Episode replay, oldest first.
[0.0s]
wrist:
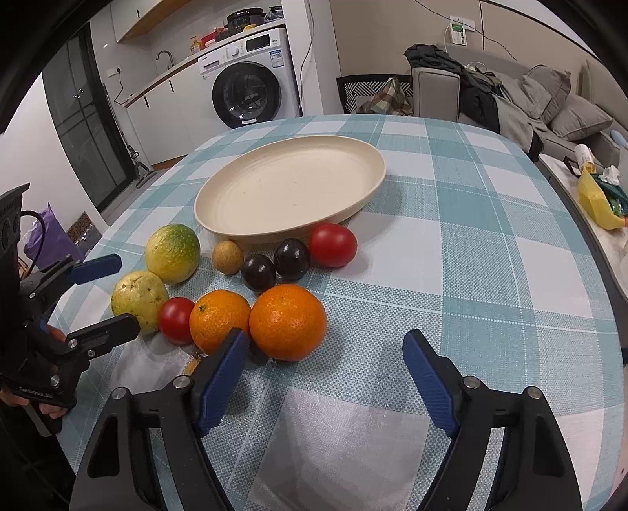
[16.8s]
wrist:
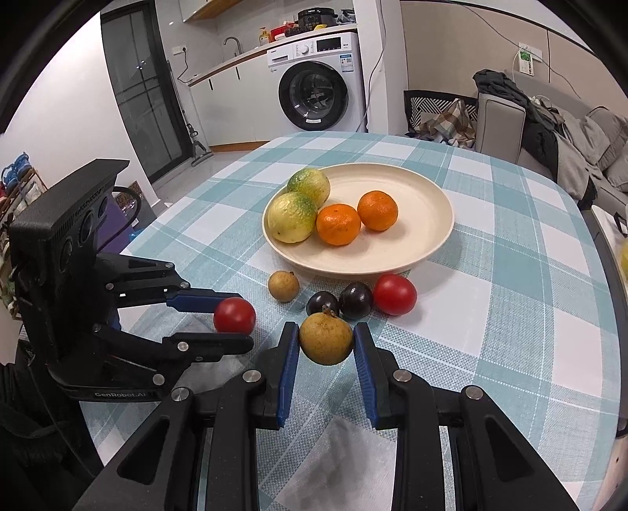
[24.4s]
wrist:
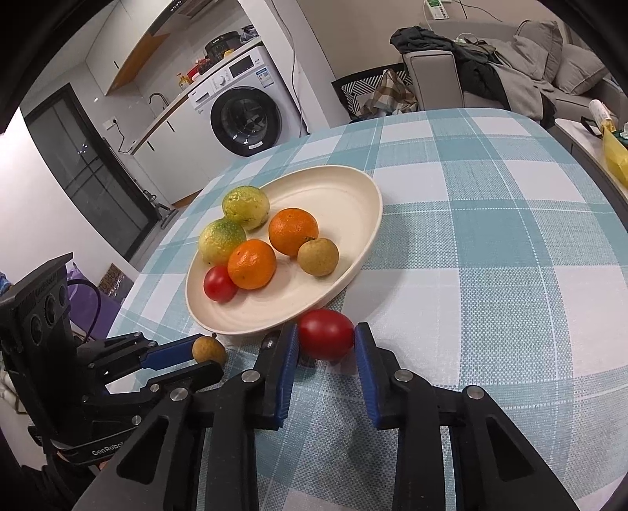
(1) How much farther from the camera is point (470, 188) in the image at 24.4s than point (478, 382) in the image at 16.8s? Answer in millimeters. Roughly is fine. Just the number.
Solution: 60
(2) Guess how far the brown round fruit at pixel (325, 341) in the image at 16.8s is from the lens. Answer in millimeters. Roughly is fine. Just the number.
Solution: 113
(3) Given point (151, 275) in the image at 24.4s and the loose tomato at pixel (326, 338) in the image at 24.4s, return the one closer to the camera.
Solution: loose tomato at pixel (326, 338) in the image at 24.4s
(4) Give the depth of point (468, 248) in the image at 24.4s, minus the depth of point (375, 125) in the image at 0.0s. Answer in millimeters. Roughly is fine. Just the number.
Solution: -248
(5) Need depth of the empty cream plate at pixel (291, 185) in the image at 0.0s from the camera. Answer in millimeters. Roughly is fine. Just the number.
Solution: 261
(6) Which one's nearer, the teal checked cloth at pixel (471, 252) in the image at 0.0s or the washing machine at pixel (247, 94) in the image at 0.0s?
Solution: teal checked cloth
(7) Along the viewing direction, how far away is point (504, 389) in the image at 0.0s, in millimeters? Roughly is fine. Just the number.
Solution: 100
